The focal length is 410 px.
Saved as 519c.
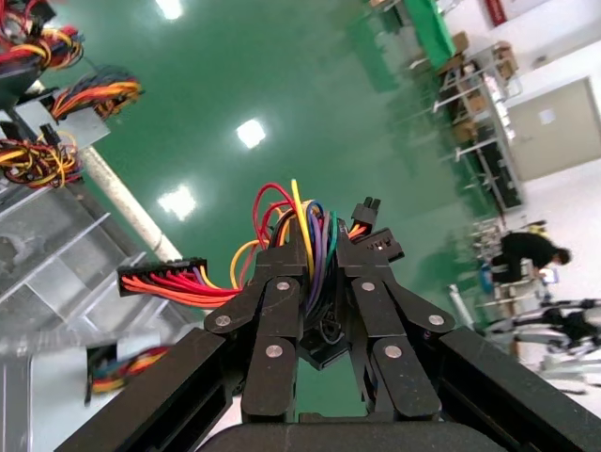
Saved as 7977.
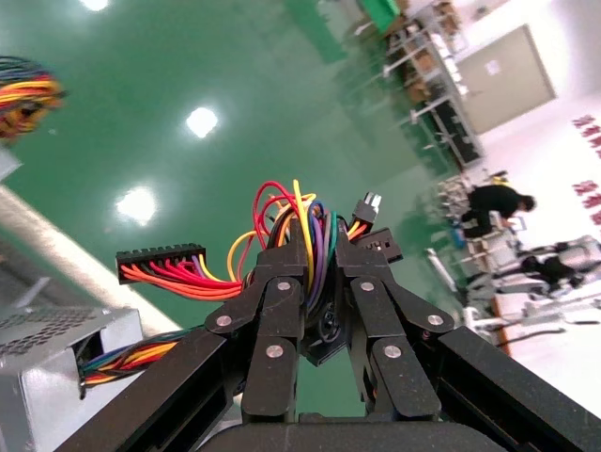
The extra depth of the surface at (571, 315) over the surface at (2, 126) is 4932 mm.
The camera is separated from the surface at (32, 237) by 378 mm.
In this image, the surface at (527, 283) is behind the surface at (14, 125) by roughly 4327 mm.
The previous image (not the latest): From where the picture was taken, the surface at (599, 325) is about 4266 mm away.
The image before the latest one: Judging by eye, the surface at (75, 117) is 475 mm from the camera.
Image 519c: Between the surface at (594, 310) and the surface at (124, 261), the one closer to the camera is the surface at (124, 261).
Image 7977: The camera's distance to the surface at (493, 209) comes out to 6296 mm.
